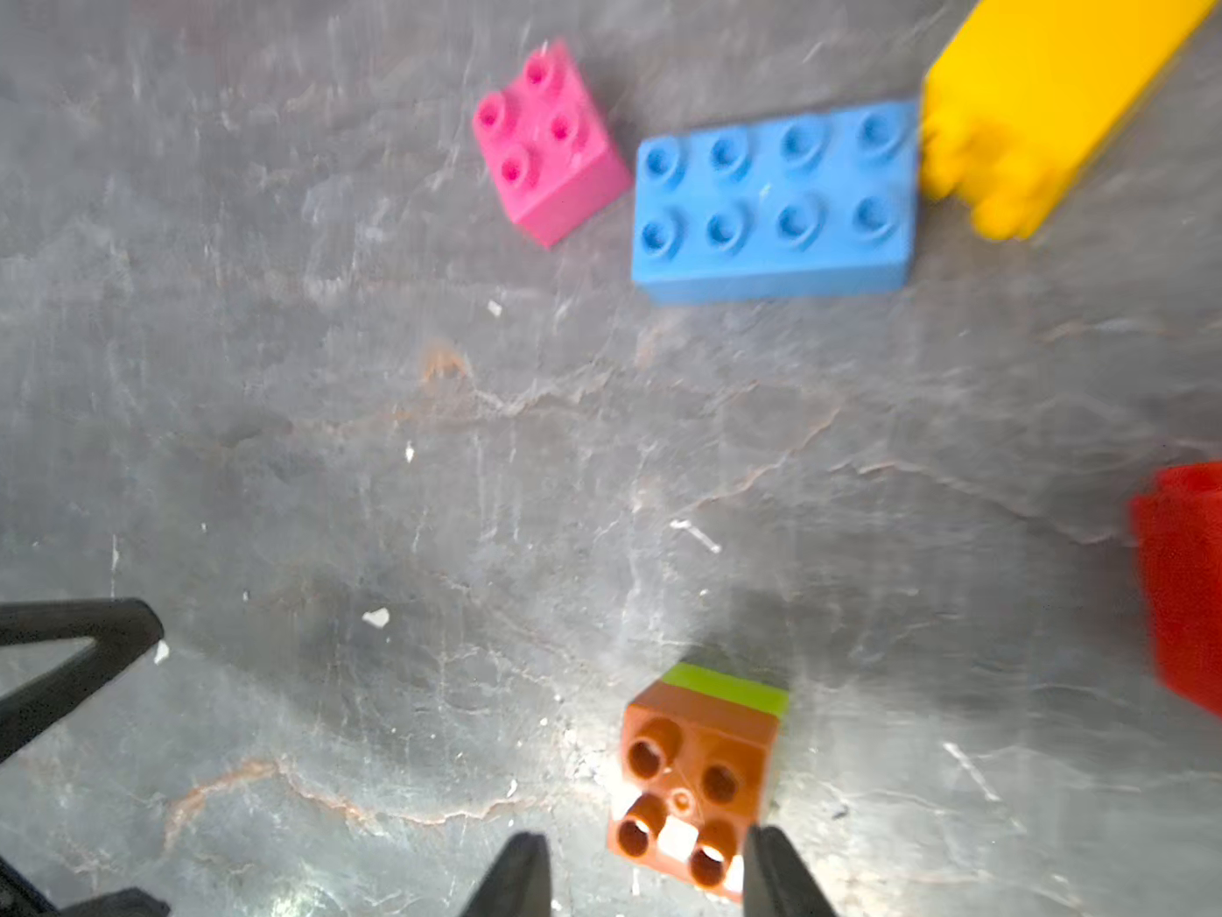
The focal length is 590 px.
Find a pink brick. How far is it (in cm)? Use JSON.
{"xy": [560, 172], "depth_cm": 15.4}
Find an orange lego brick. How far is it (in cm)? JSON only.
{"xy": [700, 735], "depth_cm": 12.2}
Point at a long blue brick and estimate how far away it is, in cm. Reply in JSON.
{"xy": [776, 206], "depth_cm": 13.4}
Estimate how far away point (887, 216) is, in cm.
12.5
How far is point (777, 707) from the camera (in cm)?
14.2
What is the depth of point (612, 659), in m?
0.171
